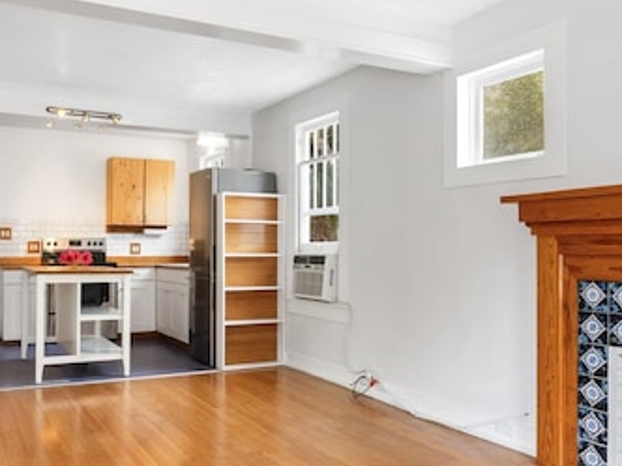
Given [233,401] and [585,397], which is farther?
[233,401]

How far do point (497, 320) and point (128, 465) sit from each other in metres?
2.27

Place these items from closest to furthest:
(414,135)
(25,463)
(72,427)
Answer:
(25,463) < (72,427) < (414,135)

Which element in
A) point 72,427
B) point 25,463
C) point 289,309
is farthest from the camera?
point 289,309

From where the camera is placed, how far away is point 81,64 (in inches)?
190

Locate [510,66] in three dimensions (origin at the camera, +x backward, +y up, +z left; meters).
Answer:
(-3.87, 1.01, -1.19)

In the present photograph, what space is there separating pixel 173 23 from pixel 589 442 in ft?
9.88

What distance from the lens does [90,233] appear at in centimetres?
741

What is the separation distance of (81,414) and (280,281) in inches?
97.8

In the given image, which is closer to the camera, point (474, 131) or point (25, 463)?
point (25, 463)

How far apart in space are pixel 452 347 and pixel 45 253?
4.14 metres

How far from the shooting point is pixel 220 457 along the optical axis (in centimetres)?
328

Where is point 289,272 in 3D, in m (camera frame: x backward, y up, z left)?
(-5.99, -0.39, 0.23)

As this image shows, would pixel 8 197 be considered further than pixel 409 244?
Yes

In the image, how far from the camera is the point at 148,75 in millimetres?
5170

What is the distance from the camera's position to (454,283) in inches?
162

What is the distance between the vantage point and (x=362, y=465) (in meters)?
3.26

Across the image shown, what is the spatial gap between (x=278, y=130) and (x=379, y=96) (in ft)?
5.47

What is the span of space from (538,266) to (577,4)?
1.40 m

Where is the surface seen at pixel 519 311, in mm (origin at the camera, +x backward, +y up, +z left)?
(-3652, -456, -1186)

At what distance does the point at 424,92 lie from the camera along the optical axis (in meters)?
4.40

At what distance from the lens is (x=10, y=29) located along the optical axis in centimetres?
399

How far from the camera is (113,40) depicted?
4.28 metres
